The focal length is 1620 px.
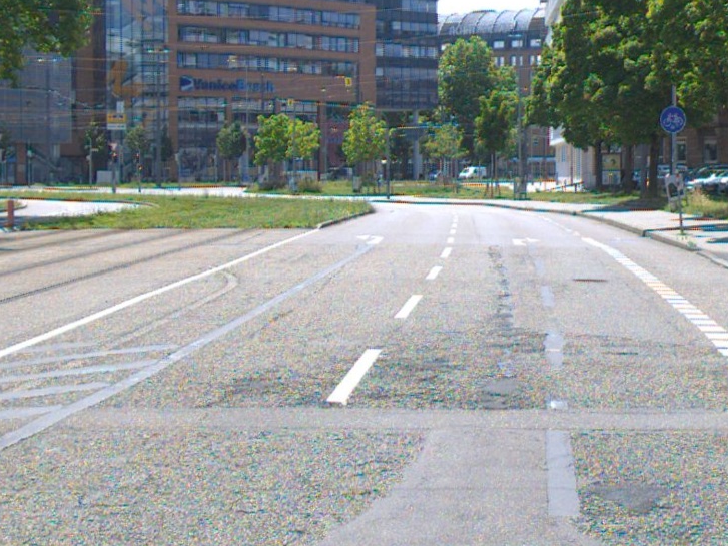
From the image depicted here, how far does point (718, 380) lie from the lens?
11930 millimetres

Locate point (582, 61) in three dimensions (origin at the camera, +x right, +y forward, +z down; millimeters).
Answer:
(9284, 68316, -8589)

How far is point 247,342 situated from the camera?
14.4 m

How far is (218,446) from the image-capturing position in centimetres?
915

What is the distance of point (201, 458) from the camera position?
8636 millimetres

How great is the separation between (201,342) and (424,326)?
7.74 feet

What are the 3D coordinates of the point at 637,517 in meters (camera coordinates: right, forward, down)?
(1.22, 7.20, 1.04)

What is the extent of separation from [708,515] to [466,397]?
4.04 metres

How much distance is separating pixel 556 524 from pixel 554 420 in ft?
9.70

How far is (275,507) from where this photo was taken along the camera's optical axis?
24.5 feet

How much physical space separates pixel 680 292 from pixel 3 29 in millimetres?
42207

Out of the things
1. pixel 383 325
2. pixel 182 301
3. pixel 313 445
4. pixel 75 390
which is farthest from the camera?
pixel 182 301

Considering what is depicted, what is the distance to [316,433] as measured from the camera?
31.2 feet

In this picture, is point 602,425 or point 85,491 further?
point 602,425

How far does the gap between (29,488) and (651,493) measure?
294cm

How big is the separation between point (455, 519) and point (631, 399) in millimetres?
3814

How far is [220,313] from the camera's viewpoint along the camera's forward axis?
17.2m

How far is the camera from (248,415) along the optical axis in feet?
33.7

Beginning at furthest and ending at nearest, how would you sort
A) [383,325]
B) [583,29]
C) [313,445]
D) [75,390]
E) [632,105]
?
[583,29]
[632,105]
[383,325]
[75,390]
[313,445]

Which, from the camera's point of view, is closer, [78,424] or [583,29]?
[78,424]

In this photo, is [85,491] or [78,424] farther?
[78,424]

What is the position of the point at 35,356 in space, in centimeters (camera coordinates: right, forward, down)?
(-262, 1349, 63)

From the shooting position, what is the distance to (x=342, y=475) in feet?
27.1
